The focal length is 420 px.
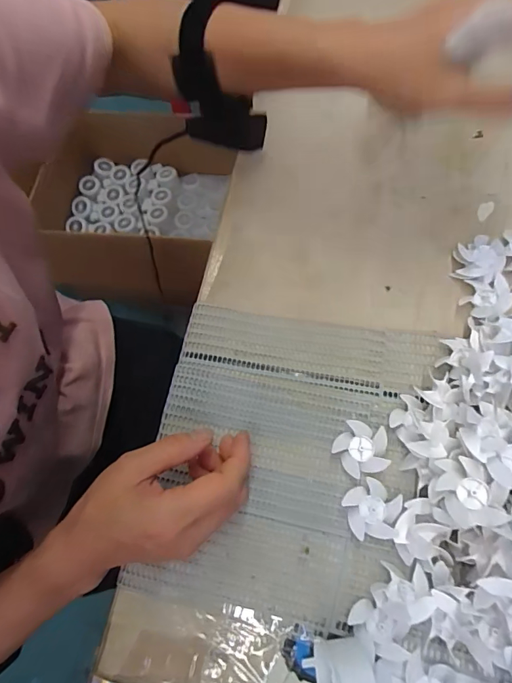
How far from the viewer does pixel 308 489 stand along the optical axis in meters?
0.308

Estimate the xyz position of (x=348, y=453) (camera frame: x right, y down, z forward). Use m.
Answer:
(0.068, 0.082, 0.310)

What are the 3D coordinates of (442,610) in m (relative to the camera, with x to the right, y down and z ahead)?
(0.117, 0.168, 0.263)

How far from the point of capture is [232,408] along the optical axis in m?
0.332

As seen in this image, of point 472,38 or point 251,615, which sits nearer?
point 472,38

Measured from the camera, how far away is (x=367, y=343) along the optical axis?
34.4 centimetres

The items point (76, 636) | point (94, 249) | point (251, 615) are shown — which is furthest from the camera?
point (76, 636)

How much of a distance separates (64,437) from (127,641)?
0.197 metres

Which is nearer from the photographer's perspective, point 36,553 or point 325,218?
point 36,553

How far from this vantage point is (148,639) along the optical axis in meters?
0.285

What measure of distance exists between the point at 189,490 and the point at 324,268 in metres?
0.223

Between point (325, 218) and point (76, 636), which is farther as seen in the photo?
point (76, 636)

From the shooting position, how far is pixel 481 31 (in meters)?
0.245

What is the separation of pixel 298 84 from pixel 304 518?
322mm

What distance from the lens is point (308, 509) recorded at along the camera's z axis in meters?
0.304

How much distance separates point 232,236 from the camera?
1.275 feet

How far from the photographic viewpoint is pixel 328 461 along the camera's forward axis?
1.034 ft

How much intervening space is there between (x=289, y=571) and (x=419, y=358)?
187 millimetres

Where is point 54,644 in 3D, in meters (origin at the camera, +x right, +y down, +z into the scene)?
(-0.482, 0.723, 1.005)

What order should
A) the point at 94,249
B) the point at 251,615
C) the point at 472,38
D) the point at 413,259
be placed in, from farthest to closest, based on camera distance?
the point at 94,249 → the point at 413,259 → the point at 251,615 → the point at 472,38

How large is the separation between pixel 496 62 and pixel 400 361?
0.674 ft

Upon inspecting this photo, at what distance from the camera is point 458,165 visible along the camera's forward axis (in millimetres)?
400

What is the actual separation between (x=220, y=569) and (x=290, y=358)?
0.534 ft
